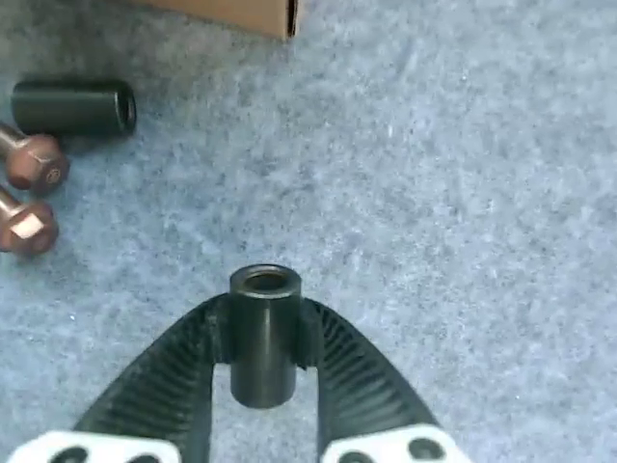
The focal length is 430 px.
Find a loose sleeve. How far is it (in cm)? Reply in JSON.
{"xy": [72, 106], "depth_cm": 14.3}
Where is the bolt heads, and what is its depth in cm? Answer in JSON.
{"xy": [30, 159], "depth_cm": 14.2}
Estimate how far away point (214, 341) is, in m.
0.109
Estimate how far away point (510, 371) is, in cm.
15.7
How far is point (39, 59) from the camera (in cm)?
15.9
